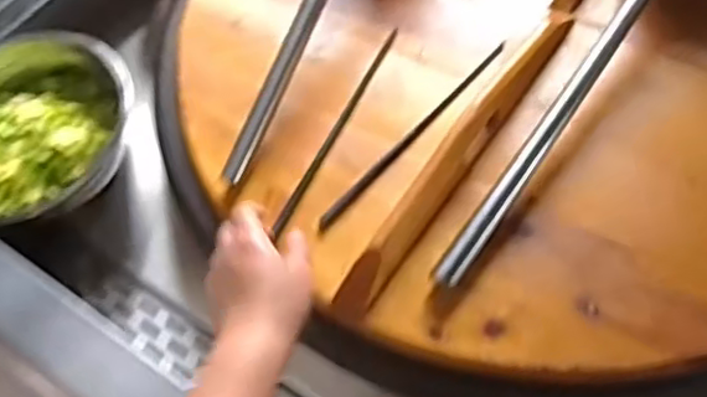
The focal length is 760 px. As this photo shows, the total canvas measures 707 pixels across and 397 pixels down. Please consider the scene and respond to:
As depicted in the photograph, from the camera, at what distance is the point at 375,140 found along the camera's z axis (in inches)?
28.66

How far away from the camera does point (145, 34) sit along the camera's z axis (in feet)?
3.386

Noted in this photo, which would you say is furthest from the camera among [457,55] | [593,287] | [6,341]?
[457,55]

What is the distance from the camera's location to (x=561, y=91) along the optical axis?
27.83 inches

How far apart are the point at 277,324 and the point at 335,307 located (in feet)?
0.514

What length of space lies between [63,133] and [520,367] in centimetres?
52.6

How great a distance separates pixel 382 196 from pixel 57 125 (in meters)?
0.366

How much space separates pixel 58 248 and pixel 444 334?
0.411 meters

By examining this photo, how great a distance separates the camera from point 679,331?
1.936 ft

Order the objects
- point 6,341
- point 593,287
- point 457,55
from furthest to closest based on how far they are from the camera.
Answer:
point 457,55 > point 6,341 > point 593,287

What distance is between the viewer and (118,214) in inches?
32.44

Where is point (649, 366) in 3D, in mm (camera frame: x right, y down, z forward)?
(233, 132, 578)

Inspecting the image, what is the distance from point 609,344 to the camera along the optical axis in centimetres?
59.4

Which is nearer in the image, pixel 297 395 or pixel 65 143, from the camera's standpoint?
pixel 297 395

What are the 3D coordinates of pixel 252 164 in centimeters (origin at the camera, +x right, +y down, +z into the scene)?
(-9.4, -3.1, 72.2)

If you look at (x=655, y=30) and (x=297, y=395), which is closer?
(x=297, y=395)

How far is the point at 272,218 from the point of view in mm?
701

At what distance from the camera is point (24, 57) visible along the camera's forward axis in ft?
2.719

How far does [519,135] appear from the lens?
27.78 inches

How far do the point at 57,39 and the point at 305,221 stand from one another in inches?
14.50

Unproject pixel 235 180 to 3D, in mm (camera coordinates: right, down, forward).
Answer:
(-109, -15, 713)
